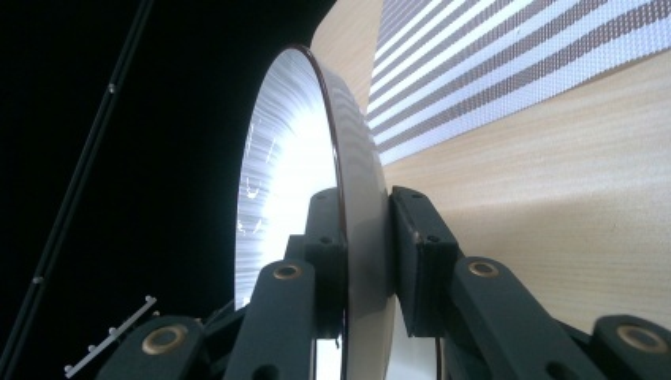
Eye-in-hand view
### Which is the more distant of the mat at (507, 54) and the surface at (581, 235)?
It's the mat at (507, 54).

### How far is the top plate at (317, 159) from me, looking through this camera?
Maybe 20.5 centimetres.

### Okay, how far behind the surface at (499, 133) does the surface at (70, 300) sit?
That's about 94.8 centimetres.

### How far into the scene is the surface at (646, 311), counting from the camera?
The depth is 12.6 centimetres.

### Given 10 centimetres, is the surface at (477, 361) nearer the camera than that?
yep

